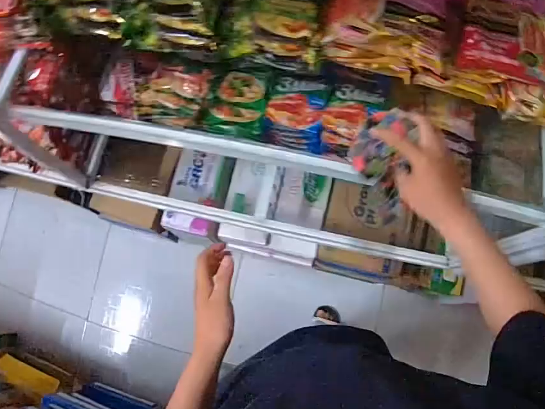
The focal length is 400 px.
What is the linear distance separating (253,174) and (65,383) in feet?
2.772

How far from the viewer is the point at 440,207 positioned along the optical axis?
38.7 centimetres

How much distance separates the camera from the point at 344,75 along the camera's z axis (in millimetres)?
683

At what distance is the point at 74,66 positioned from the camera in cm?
77.8

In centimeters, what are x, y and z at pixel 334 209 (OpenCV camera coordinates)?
(15.7, 1.4, 99.7)

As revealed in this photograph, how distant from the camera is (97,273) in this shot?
131.6cm

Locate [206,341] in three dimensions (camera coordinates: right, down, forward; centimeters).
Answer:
(-6.8, 14.2, 38.9)

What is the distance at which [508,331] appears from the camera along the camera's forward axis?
0.322 meters

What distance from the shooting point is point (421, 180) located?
39.4 cm

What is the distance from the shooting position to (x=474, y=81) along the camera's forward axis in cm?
45.6

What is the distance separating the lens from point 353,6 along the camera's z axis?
408mm

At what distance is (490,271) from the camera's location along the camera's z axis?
36.1 cm

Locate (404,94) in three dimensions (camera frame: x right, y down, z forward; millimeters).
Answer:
(278, -231, 781)
